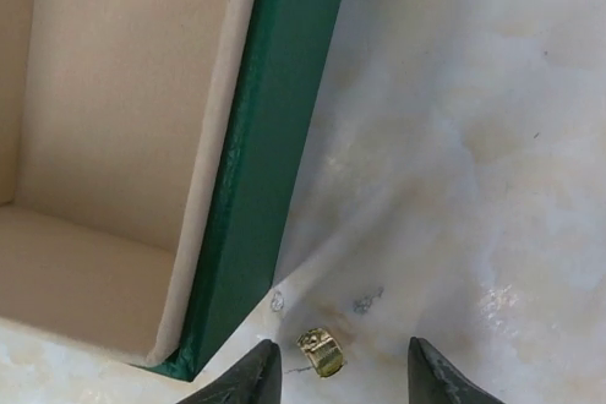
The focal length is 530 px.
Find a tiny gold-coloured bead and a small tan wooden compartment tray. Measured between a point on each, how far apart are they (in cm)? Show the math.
Tiny gold-coloured bead: at (320, 347), depth ≈ 15.1 cm
Small tan wooden compartment tray: at (34, 93), depth ≈ 13.6 cm
Difference across the image ≈ 10.0 cm
Depth difference = 15.1 − 13.6 = 1.5 cm
Straight-line distance = √(difference across the image² + depth difference²) = √(10.0² + 1.5²) = 10.1 cm
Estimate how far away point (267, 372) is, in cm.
11.6
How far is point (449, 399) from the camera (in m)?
0.098
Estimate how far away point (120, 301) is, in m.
0.105
